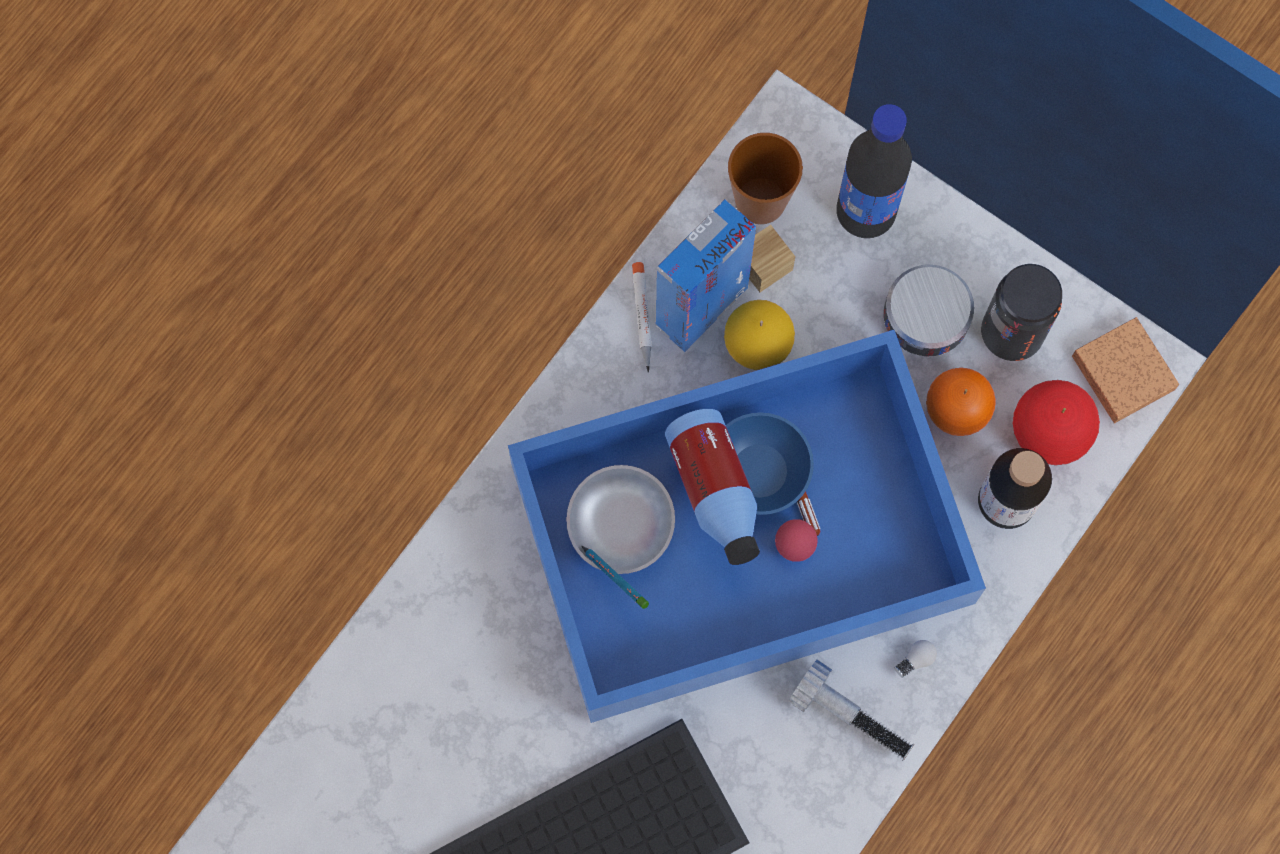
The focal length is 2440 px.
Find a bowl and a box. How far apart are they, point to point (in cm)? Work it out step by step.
Bowl: pixel (772, 459), depth ~ 233.3 cm
Box: pixel (1125, 370), depth ~ 234.5 cm
Gap across the image ~ 35.0 cm
Depth gap = 234.5 - 233.3 = 1.2 cm
Total distance = sqrt(gap across the image**2 + depth gap**2) = sqrt(35.0**2 + 1.2**2) = 35.0 cm
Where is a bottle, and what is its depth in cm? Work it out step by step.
Position in the image: (715, 482)
Edge pixels: (689, 413), (746, 562)
Span in pixels = sqrt((746 - 689)**2 + (562 - 413)**2) = 160 px
Real span ~ 15.0 cm
Depth = focal length * real span / span in pixels = 2440 * 15.0 / 160 = 228.8 cm
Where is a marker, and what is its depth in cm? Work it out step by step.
Position in the image: (642, 311)
Edge pixels: (637, 262), (648, 372)
Span in pixels = sqrt((648 - 637)**2 + (372 - 262)**2) = 111 px
Real span ~ 11.1 cm
Depth = focal length * real span / span in pixels = 2440 * 11.1 / 111 = 244.0 cm
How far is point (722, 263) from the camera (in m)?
2.219
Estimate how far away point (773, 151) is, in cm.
236.2
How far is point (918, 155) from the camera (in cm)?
298.0
